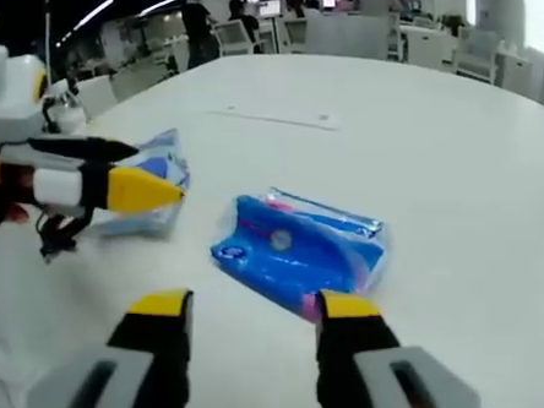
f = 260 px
What depth would a depth sensor at the camera report for the Deeyeo pack at (161, 157)? Use centimeters. Leave out the unit. 36.1
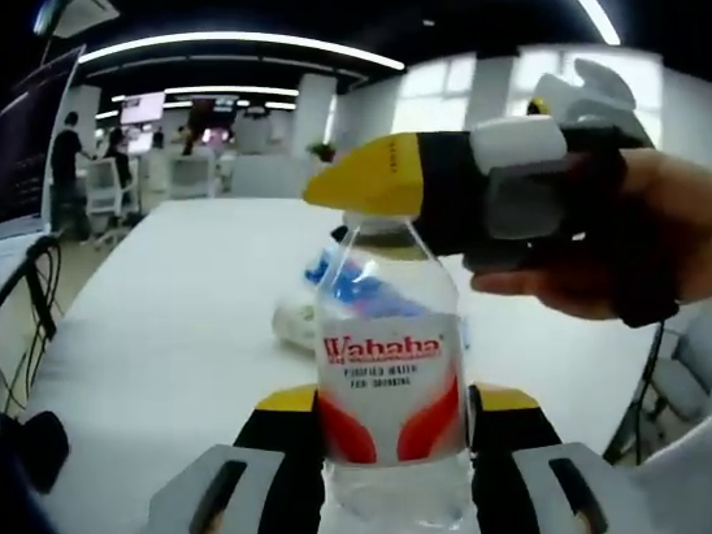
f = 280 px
What depth would a depth sensor at the camera report for the white counter at (179, 326)? Use centimeters. Leave out the unit. 30.9
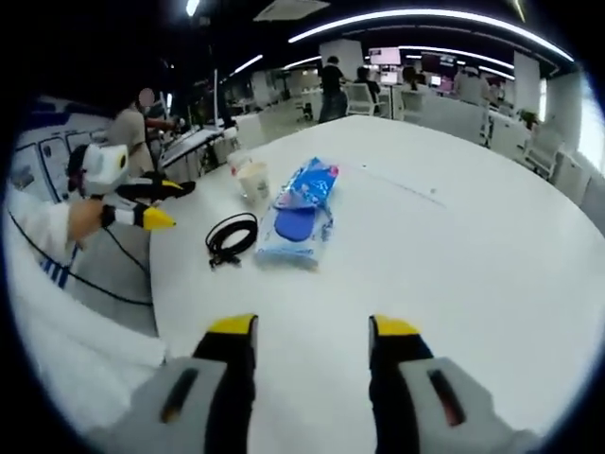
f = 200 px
What depth would a depth sensor at the camera report for pixel (181, 261)? Use centimeters. Leave out the unit. 34.8
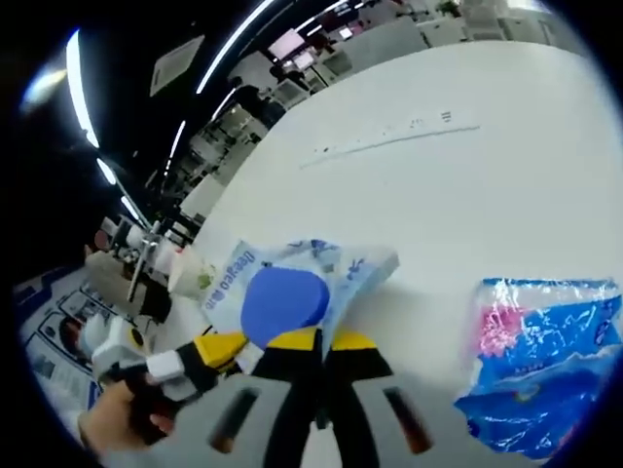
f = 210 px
What depth would a depth sensor at the camera report for pixel (360, 155)? Use centimeters. Leave out the unit. 25.4
